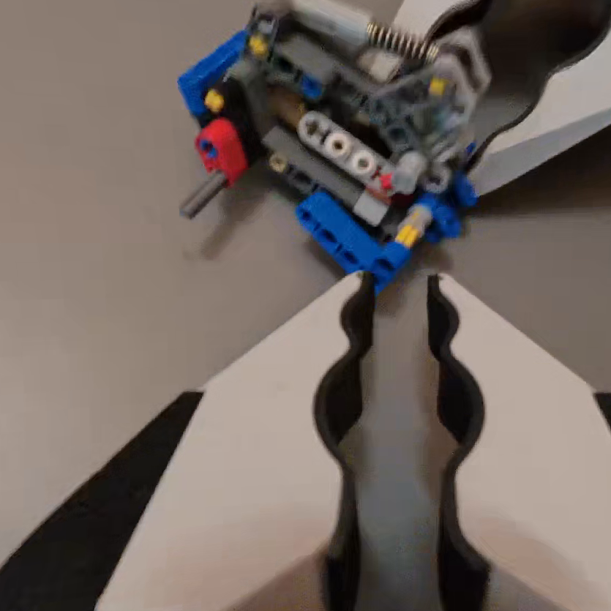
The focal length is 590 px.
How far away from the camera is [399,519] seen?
0.152 metres

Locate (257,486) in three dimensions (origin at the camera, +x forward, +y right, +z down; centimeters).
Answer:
(8.0, -0.6, 2.5)

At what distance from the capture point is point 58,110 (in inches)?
6.88

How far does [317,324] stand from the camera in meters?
0.114

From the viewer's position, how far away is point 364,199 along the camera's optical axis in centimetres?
16.0

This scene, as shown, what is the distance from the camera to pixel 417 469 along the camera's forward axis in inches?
6.24

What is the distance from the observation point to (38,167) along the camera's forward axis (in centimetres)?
16.7

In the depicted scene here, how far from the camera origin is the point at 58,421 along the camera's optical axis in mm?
146

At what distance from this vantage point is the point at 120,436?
0.482 ft

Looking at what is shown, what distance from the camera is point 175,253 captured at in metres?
0.167

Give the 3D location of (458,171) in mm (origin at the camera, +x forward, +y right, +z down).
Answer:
(174, 47, -39)
